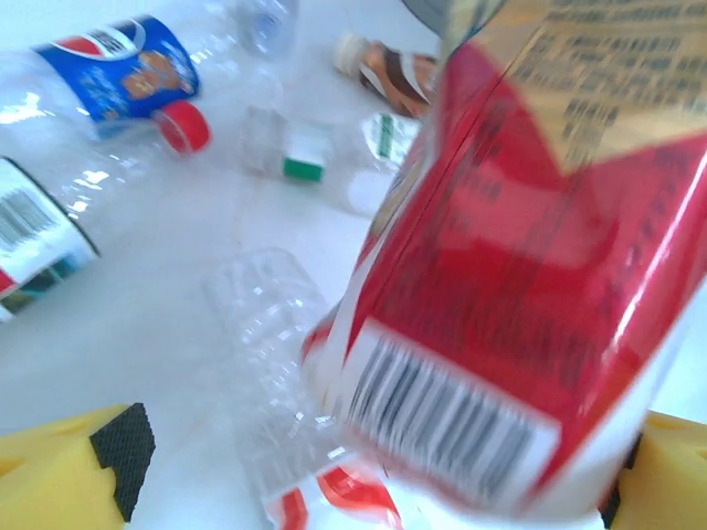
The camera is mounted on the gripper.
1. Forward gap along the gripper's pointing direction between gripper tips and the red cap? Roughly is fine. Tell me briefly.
About 20 centimeters.
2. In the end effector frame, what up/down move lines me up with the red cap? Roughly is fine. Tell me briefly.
Approximately 4 centimeters up.
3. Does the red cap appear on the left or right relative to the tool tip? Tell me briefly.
Easy: left.
